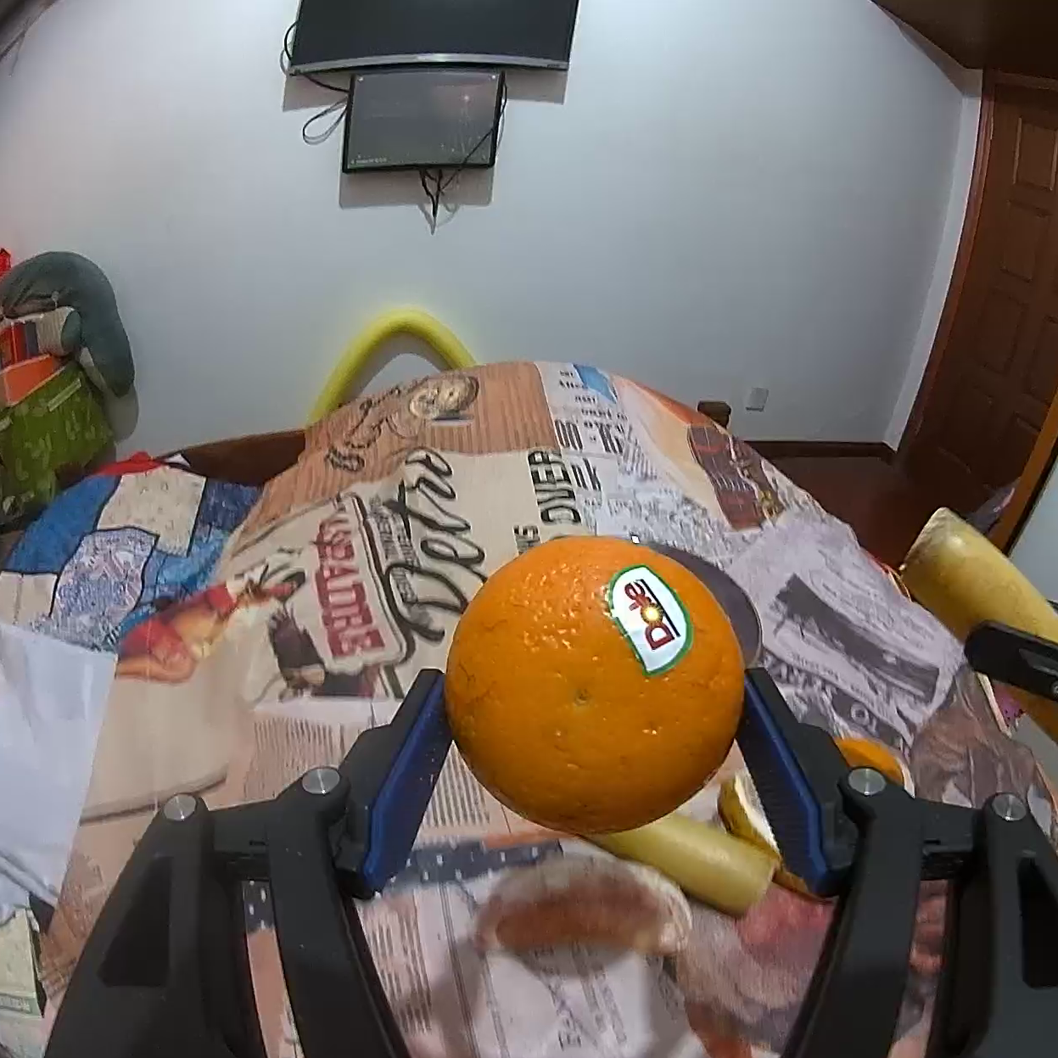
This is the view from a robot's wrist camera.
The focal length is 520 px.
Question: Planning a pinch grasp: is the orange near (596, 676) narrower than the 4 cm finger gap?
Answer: no

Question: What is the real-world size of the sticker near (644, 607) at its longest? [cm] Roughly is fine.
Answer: 2 cm

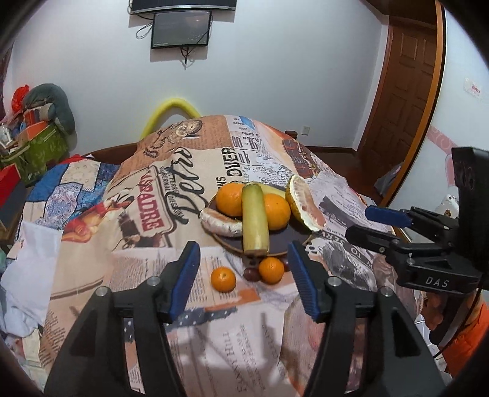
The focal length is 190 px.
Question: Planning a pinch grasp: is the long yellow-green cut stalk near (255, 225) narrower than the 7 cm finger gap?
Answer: yes

